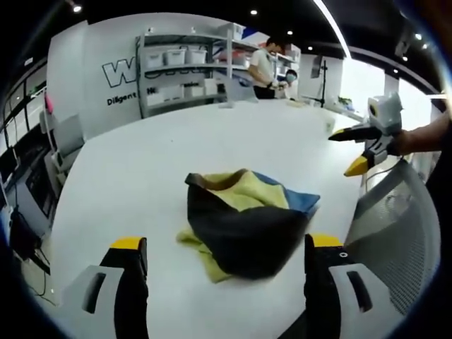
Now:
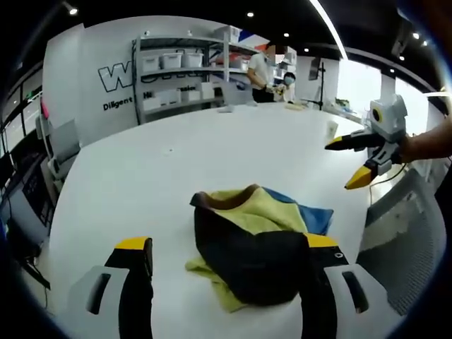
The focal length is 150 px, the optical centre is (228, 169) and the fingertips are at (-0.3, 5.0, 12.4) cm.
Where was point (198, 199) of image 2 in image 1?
[191, 178]
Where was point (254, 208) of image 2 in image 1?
[242, 189]
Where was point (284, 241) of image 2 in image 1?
[266, 215]
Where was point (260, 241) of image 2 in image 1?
[245, 216]
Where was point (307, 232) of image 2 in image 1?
[288, 209]
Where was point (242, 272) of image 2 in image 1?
[228, 244]
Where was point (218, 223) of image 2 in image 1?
[208, 198]
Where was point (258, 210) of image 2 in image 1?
[245, 191]
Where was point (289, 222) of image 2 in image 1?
[272, 201]
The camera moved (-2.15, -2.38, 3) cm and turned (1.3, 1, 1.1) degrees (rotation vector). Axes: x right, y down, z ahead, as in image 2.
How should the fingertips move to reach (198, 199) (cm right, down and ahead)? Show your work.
In image 1: (191, 178)
Lens distortion: small
With the camera's turn undone = (191, 178) rotated by (-1.3, -1, -1.1) degrees = (188, 182)
Disparity in y = 182 - 199 = -17 px
Pixels from centre = 182 - 169 = 13 px
Depth = (focal length × move down - pixels from centre × move ahead) / disparity = (150 × (-2.38) - 13 × 3) / (-17) = (-357 - 39) / (-17) = -396 / (-17) = 23.3 cm
Right of the camera ≈ -4.9 cm
Down from the camera ≈ 4.8 cm
Offset = (right, down, depth) - fingertips = (-4.9, 4.8, 23.3) - (-0.3, 5.0, 12.4) = (-4.6, -0.2, 10.9) cm
Would closing now pinch that exact spot? no
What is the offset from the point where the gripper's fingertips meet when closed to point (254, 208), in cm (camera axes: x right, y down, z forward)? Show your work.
In image 1: (242, 189)
Lens distortion: too large to triangulate
Depth ≈ 24.3 cm
Right of the camera ≈ 4.3 cm
Down from the camera ≈ 6.6 cm
Offset = (right, down, depth) - fingertips = (4.3, 6.6, 24.3) - (-0.3, 5.0, 12.4) = (4.6, 1.6, 11.9) cm
Would closing now pinch that exact spot? no
